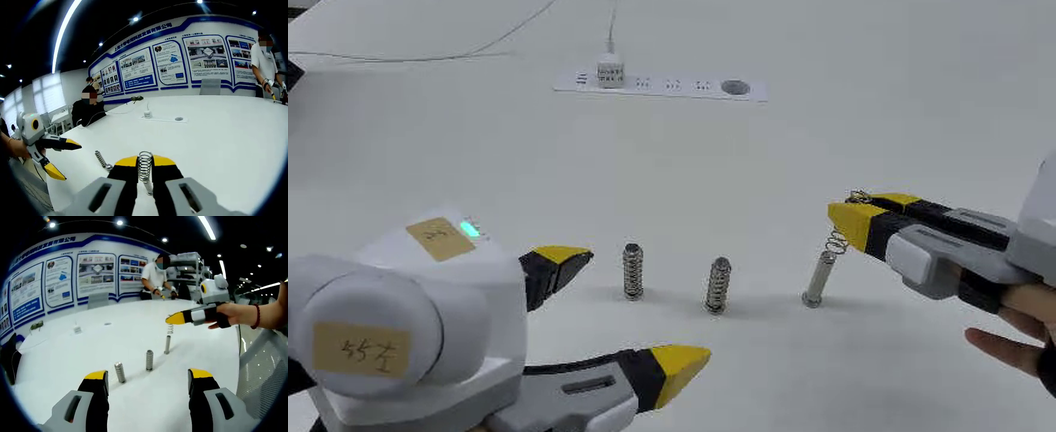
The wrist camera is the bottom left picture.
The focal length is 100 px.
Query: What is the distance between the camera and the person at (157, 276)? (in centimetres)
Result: ~147.7 centimetres
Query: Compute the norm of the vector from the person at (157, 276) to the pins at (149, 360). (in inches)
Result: ~62.4 inches
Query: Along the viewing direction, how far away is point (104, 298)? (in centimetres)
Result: ~158.0 centimetres
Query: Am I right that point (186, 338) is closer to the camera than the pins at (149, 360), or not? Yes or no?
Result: no
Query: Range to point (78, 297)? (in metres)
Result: ~1.584 metres
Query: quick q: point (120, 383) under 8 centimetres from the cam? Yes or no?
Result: no
